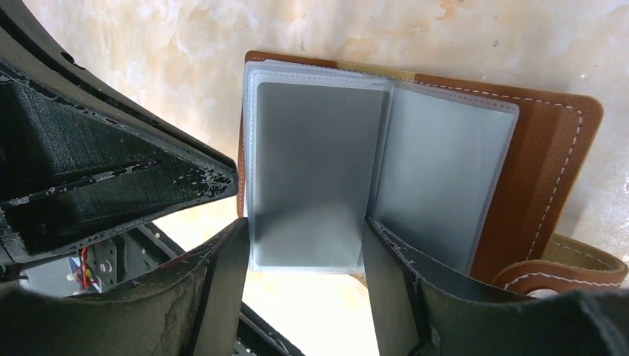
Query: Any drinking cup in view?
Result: No, no cup
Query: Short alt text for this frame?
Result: Gripper at an open brown sleeve holder
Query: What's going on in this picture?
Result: Two black gripper fingers are at the lower edge of a grey sleeve in an open brown stitched holder on a pale mottled surface, with a worn black wedge-shaped part at the left.
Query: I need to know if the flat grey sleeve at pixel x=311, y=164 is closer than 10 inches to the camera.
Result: yes
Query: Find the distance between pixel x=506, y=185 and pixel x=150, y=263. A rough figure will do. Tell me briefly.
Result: Roughly 12 inches.
